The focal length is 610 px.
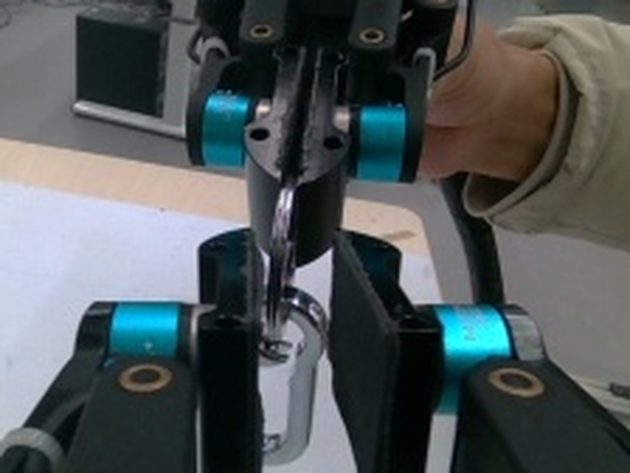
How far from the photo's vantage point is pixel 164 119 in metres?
2.036

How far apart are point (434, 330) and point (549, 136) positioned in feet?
0.666

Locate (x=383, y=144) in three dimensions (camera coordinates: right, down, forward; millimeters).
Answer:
(14, -19, 129)

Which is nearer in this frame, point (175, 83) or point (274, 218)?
point (274, 218)

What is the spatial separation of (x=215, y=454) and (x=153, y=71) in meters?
2.041

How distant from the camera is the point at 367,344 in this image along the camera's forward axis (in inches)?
3.44

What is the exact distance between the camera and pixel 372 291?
0.089 metres

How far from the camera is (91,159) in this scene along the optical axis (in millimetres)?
634

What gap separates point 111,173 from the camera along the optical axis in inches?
24.17

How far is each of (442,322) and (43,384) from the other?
1.114ft

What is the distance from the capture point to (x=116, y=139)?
1.940 metres

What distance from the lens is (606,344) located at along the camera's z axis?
1.629 metres

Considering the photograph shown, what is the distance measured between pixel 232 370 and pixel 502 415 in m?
0.033

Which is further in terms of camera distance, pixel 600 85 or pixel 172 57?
pixel 172 57

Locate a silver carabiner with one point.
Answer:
(285, 339)

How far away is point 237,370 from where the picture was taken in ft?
0.261

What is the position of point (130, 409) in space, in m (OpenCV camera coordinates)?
(-0.020, 0.019, 0.064)

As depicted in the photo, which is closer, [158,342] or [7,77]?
[158,342]
